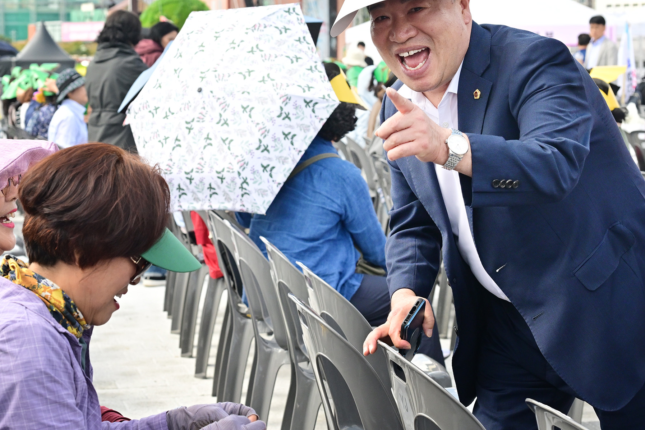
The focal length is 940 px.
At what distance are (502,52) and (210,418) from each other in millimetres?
1105

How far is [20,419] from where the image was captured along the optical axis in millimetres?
1623

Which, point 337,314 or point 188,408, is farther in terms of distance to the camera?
point 337,314

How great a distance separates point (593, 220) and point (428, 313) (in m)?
0.55

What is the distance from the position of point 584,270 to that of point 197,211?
2.93 meters

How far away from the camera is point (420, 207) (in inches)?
105

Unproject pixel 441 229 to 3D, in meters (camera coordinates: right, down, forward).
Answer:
(0.31, 0.04, 2.47)

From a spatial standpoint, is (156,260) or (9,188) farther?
(9,188)

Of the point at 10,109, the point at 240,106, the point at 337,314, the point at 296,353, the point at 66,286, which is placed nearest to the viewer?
the point at 66,286

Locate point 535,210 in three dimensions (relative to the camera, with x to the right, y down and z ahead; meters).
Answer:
(0.49, -0.01, 2.19)

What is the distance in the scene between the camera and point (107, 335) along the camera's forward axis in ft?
20.2

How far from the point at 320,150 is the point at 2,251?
5.95ft

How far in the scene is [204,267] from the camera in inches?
218

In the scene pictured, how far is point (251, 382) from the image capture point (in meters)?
3.95

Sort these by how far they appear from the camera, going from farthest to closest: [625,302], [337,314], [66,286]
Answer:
[337,314]
[625,302]
[66,286]

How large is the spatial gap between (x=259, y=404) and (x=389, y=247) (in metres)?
1.35

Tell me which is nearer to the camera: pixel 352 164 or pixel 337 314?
pixel 337 314

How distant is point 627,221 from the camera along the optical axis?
2.25 m

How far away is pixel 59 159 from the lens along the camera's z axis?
6.05ft

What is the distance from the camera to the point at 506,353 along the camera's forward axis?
2542mm

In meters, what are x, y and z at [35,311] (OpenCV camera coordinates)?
(-0.53, 0.18, 1.72)

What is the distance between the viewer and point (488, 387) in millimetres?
2615

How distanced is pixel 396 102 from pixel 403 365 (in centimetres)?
53
